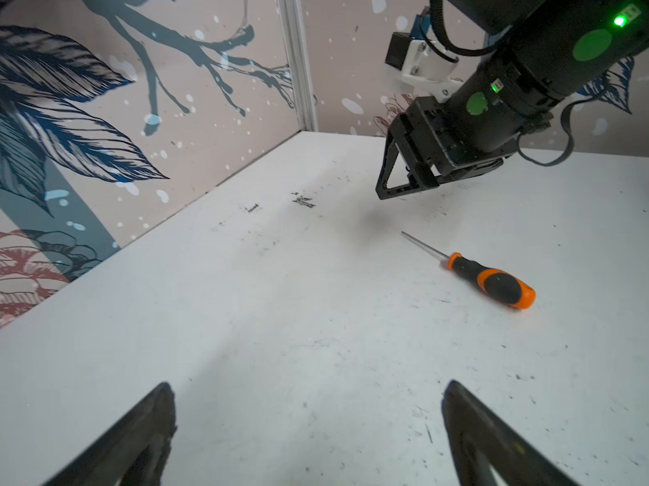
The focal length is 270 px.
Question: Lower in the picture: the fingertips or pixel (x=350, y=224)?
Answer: The fingertips.

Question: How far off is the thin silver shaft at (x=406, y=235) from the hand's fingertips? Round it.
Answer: 12 in.

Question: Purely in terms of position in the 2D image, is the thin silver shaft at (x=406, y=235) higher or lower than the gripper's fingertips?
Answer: Higher.

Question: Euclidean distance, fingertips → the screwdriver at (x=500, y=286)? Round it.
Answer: 10 in.

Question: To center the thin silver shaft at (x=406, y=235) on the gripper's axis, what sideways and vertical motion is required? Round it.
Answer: Right 5 in and down 3 in.

